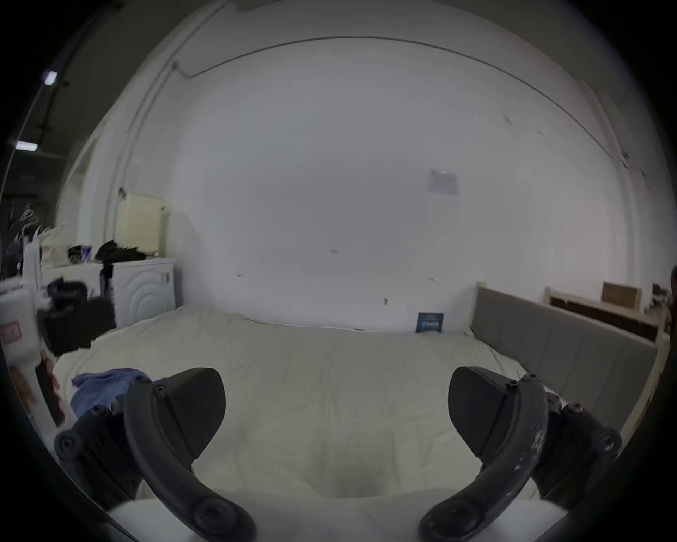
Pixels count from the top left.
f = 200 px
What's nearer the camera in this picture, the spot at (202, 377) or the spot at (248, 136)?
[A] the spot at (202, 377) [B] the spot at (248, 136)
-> [A]
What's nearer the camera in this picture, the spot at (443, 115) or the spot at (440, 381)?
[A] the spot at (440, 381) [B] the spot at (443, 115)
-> [A]
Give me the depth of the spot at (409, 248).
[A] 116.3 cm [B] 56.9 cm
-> [A]
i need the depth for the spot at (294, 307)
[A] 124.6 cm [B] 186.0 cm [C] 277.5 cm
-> [A]
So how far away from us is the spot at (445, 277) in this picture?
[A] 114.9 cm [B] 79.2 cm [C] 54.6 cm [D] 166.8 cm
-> [A]
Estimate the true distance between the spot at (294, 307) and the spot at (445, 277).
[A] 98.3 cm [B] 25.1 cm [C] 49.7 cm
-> [A]
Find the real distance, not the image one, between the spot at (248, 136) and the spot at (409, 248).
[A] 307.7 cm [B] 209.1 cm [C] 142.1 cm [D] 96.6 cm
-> [C]
